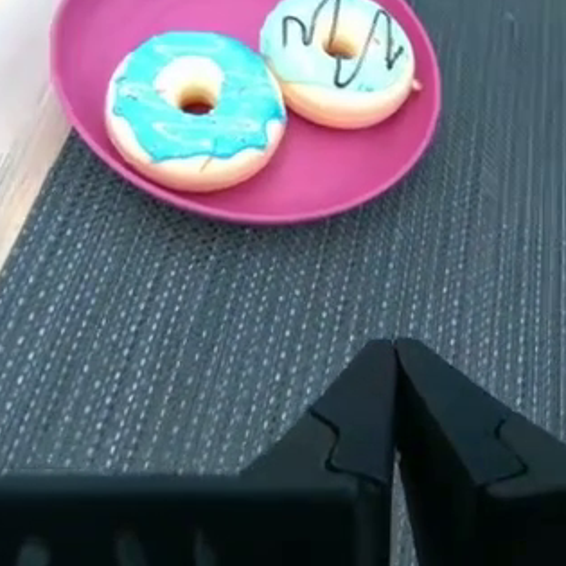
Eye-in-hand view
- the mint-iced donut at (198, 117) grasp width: 8 centimeters.
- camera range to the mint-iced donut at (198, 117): 26 centimeters.
